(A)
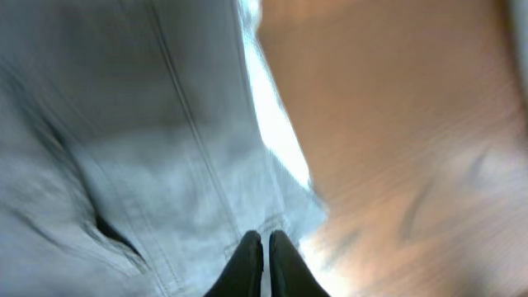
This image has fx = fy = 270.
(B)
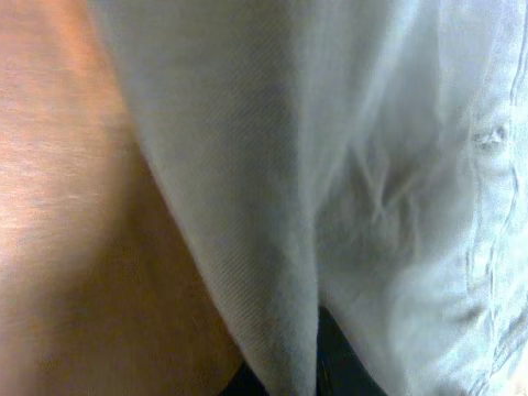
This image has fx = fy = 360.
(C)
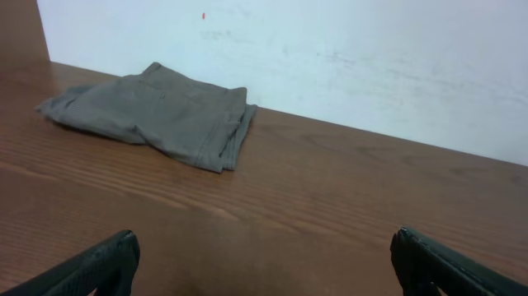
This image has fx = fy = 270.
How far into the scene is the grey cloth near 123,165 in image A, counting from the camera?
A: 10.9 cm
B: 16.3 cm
B
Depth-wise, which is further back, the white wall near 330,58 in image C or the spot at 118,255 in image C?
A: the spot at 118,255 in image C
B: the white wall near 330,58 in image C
B
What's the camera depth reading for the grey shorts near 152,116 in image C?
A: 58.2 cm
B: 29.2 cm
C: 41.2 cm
C
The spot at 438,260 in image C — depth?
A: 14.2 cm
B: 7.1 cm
B
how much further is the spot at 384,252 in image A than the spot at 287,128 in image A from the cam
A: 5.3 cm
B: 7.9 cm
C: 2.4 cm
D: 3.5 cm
A
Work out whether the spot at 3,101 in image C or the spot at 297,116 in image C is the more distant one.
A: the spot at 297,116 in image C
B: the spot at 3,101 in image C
A
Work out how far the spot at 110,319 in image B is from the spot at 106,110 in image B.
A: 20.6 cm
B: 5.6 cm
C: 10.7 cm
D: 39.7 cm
B
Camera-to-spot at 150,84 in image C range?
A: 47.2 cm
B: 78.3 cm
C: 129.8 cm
A
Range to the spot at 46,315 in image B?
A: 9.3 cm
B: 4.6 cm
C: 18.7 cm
A
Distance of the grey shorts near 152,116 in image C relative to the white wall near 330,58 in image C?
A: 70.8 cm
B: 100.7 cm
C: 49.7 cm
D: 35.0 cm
D
